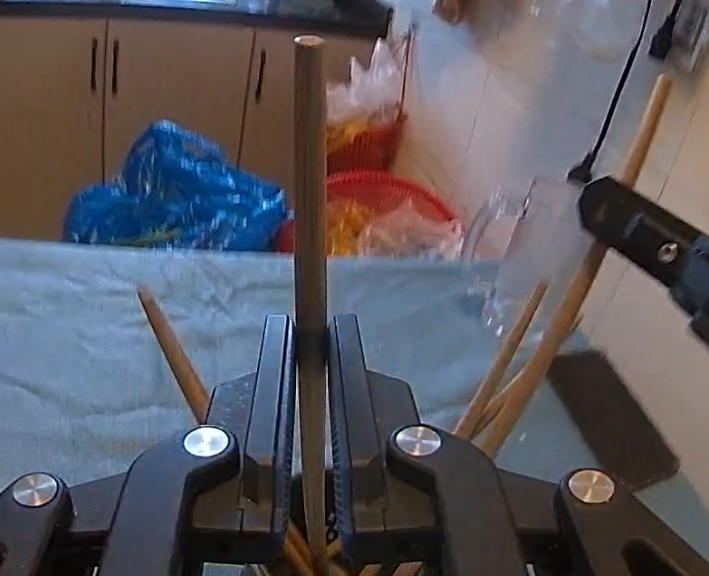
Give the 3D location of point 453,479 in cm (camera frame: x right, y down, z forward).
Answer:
(1.4, 2.7, 7.5)

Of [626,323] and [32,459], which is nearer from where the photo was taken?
[32,459]

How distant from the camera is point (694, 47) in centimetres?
50.8

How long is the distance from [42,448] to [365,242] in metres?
0.697

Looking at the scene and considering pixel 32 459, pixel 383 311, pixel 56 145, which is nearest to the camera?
pixel 32 459

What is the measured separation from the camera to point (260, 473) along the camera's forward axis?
8.0 centimetres

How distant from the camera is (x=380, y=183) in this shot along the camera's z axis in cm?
99.0

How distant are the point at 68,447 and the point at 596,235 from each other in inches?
13.52

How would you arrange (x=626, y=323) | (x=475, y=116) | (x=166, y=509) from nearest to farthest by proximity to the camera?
1. (x=166, y=509)
2. (x=626, y=323)
3. (x=475, y=116)

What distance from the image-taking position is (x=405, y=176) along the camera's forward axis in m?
1.262

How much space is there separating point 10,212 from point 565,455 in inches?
58.30

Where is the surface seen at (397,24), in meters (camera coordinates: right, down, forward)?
(0.115, -0.637, 1.254)

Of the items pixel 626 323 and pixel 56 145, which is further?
pixel 56 145

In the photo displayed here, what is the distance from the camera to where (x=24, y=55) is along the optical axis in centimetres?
109.0

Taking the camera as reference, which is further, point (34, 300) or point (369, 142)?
point (369, 142)

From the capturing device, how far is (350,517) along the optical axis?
0.244 feet

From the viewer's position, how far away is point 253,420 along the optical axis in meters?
0.090

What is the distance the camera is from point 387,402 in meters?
0.098

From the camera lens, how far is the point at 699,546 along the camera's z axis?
0.363 metres

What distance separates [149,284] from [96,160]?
101.5cm

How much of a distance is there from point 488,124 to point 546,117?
168 mm

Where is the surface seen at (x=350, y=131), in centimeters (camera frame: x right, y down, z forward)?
(-0.6, -34.1, 118.8)

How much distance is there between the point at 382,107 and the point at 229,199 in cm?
56.0
